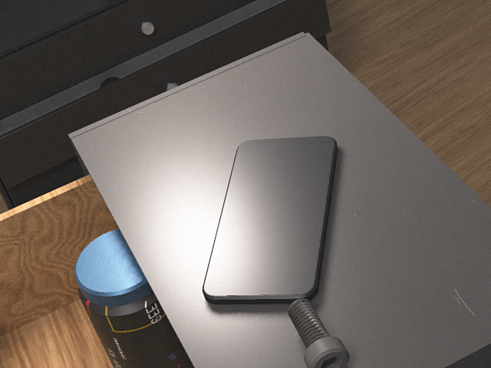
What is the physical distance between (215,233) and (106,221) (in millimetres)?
199

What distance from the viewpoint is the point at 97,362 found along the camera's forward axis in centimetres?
82.9

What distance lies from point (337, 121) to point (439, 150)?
1.891 m

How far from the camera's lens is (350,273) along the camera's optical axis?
636mm

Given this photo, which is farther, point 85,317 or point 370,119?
point 85,317

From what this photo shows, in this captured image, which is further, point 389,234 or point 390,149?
point 390,149

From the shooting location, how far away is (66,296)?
2.884 feet

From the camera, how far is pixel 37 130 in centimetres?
210.5

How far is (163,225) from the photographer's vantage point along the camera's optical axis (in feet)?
2.315

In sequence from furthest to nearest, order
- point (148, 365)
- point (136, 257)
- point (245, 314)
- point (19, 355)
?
point (19, 355) > point (148, 365) > point (136, 257) > point (245, 314)

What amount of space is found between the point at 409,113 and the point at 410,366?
2202 mm

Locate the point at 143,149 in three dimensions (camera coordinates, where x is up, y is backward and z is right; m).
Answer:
(0.027, -0.775, -0.080)

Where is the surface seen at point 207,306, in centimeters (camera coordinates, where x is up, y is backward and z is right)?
(-7.9, -64.0, -2.5)

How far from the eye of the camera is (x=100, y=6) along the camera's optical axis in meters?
2.092

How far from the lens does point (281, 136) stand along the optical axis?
75.2cm

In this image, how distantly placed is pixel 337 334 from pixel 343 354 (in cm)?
3.4

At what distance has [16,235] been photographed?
82.0 centimetres
